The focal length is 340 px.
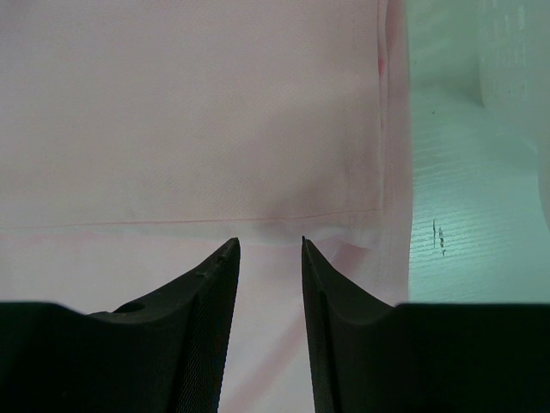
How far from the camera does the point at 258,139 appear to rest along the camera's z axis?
0.174 metres

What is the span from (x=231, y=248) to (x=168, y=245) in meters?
0.075

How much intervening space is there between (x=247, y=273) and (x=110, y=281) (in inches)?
3.30

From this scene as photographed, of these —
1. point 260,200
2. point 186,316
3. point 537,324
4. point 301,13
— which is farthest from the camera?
point 260,200

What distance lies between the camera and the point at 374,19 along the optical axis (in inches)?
6.14

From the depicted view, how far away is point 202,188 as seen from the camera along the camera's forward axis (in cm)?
18.3

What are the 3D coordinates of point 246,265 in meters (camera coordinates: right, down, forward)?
(-0.021, 0.036, 0.196)

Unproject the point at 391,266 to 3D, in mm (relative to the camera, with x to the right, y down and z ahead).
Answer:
(63, 36, 194)

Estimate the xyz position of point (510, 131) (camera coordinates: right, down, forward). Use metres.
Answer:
(0.116, -0.037, 0.169)

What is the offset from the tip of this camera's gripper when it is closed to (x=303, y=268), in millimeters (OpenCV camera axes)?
(15, 9, -3)

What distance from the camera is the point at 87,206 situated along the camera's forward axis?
187mm

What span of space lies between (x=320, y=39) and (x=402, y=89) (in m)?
0.047

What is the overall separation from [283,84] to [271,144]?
30mm

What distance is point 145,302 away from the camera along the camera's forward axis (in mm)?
81

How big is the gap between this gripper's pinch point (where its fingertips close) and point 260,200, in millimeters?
41

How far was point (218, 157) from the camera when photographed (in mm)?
178

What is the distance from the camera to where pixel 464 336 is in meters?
0.032

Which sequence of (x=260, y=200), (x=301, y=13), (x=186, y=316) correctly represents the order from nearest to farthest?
(x=186, y=316) → (x=301, y=13) → (x=260, y=200)

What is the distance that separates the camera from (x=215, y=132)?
0.174 metres

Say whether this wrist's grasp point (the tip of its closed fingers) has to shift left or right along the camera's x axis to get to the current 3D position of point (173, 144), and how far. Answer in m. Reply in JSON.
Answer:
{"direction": "left", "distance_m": 0.051}

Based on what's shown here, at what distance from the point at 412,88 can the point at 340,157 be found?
0.048 meters

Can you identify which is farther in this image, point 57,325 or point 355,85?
point 355,85

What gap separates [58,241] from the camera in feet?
0.638

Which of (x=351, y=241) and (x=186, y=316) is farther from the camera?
(x=351, y=241)

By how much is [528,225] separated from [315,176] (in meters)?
0.121

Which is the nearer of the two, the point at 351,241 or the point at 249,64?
the point at 249,64

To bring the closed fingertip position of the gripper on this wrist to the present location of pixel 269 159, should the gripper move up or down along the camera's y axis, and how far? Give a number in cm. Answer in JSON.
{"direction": "up", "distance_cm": 4.2}
